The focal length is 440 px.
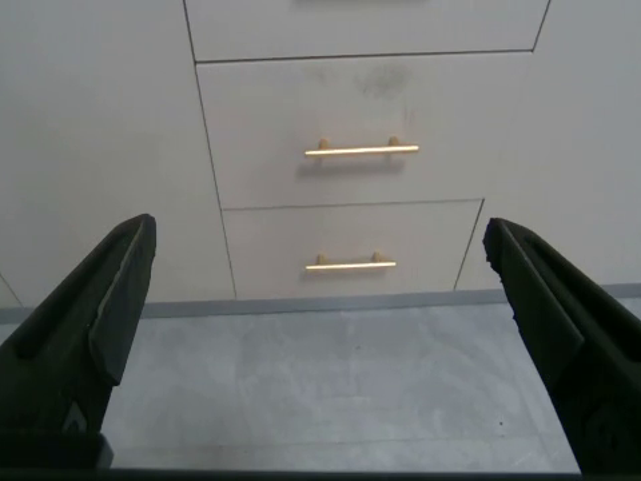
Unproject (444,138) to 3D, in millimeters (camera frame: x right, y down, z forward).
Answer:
(169, -141, 612)

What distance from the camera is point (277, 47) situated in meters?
0.50

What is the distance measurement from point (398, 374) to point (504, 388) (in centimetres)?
17.1

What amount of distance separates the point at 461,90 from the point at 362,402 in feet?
1.62

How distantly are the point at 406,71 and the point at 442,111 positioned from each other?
79 mm

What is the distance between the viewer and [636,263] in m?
0.85

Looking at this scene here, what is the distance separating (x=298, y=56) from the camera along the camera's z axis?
1.678 ft

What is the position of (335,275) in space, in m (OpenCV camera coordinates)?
(0.027, 0.065, 0.805)

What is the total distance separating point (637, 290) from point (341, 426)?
0.64 m

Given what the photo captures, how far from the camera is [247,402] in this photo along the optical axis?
718 mm

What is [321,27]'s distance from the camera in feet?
1.61

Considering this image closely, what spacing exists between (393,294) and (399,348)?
11.0 cm

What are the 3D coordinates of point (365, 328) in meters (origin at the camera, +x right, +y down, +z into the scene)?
(0.081, 0.162, 0.816)

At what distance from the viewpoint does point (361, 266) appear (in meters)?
0.77

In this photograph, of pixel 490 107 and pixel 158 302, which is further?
pixel 158 302

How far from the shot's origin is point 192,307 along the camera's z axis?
823mm

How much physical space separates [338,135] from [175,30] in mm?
239

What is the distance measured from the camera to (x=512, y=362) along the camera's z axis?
771 mm

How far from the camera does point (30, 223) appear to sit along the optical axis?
653mm
